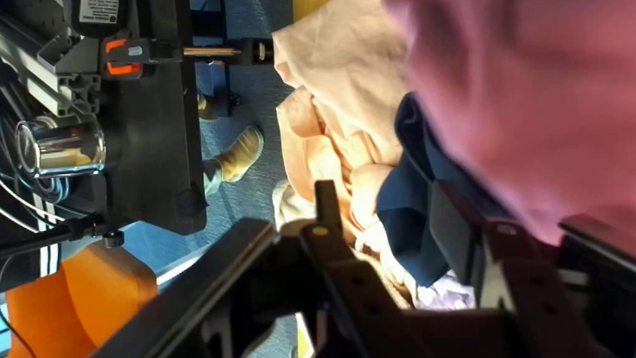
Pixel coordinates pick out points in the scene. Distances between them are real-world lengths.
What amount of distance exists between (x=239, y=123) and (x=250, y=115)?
5.4 centimetres

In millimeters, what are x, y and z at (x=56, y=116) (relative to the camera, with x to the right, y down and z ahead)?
(-247, -59, 424)

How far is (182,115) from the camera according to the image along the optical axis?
37.1 centimetres

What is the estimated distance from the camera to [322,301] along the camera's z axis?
0.301 ft

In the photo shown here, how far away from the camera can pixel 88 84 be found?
415mm

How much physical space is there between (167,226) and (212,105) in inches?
41.78

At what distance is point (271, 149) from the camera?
4.779ft

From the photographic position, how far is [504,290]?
104 millimetres

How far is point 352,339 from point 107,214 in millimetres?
457

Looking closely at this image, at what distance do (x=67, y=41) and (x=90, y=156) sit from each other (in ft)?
0.354

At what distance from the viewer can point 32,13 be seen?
453mm

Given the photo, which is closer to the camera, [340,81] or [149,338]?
[149,338]

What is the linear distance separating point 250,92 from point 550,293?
1.426 m

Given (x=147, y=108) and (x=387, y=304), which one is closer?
(x=387, y=304)

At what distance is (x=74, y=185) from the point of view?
50.2cm

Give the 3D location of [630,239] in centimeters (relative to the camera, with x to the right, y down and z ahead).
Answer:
(8.3, 1.6, 12.3)

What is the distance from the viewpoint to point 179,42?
35.5cm

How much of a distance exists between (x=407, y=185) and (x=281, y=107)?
0.462 ft

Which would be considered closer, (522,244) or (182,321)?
(182,321)

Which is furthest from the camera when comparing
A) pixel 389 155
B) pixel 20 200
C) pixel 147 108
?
pixel 20 200

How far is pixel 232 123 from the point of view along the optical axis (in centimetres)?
152.3

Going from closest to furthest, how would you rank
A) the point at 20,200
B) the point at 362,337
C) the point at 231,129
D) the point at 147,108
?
the point at 362,337, the point at 147,108, the point at 20,200, the point at 231,129

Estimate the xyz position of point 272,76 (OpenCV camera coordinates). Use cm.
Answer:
(-14.3, -31.7, 139.6)
